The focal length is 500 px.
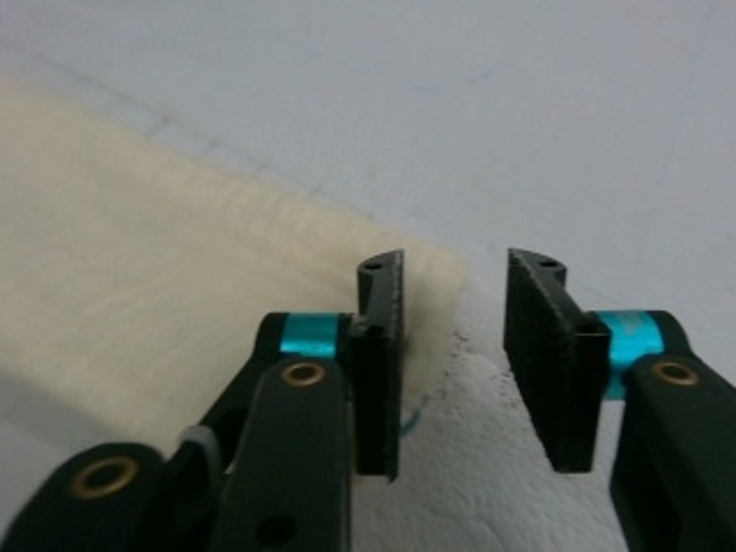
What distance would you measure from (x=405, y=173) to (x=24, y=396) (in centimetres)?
11.6

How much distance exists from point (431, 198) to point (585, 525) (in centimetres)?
9.7

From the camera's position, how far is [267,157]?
0.534ft

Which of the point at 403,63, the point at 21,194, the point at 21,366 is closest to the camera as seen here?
the point at 21,366

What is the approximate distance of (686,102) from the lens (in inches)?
7.43

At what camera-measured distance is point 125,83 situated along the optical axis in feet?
0.591

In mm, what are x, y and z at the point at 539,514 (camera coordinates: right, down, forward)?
(37, 52, 106)

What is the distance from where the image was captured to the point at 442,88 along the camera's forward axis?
18.6 cm

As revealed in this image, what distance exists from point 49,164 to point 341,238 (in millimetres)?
95

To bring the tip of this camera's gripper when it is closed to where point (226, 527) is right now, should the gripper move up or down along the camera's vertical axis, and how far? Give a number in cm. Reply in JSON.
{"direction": "down", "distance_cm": 1.7}

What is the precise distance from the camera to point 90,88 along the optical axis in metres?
0.178

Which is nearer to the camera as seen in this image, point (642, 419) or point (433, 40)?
point (642, 419)

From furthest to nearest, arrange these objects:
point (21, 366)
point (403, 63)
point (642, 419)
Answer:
point (403, 63), point (21, 366), point (642, 419)

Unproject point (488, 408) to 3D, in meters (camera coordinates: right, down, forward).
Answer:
(0.029, 0.032, 0.119)

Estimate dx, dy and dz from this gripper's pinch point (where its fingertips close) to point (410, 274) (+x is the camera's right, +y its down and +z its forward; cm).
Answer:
(-0.6, -0.7, 2.2)

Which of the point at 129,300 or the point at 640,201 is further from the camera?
the point at 640,201

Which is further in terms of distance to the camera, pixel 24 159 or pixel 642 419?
pixel 24 159

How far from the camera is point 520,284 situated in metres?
0.093

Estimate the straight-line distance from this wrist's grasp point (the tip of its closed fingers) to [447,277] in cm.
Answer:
2.9

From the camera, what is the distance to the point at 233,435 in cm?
6.8

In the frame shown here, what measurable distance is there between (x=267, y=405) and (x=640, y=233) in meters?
0.135

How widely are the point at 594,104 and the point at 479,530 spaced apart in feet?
0.517

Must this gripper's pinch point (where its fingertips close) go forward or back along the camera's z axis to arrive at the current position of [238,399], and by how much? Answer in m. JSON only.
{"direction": "back", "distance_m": 0.041}

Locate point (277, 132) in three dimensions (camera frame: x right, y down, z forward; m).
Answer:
(-0.030, -0.048, 0.169)

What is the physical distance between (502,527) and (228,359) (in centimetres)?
7.3

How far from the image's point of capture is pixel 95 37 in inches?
7.65

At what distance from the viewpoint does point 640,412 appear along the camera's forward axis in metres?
0.063
